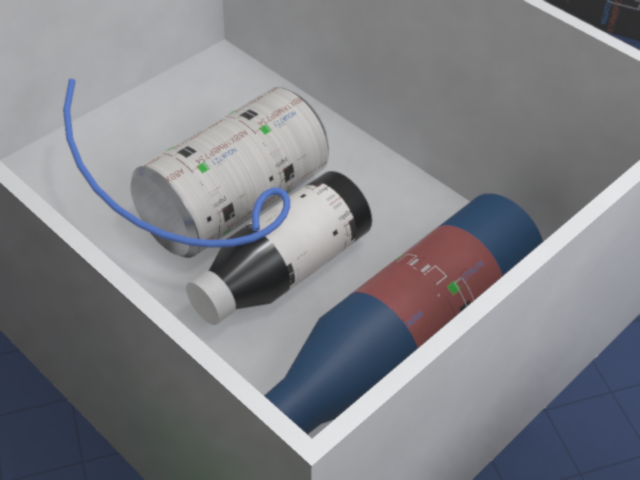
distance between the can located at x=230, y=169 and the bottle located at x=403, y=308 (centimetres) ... 14.8
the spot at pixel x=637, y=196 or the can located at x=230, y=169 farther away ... can located at x=230, y=169
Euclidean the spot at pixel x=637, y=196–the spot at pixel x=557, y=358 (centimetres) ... 10.6
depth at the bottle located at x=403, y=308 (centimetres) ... 54.2
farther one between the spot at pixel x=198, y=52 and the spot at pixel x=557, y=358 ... spot at pixel x=198, y=52
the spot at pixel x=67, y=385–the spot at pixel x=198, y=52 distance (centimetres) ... 33.3
